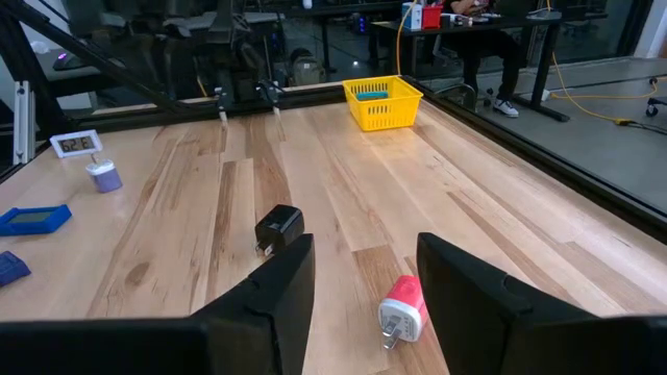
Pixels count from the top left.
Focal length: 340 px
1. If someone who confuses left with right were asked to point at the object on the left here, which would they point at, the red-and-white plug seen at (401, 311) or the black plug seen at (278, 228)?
the red-and-white plug
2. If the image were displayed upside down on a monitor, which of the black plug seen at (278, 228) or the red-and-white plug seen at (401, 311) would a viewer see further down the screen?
the black plug
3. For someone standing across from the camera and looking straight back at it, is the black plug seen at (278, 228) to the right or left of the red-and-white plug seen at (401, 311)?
right
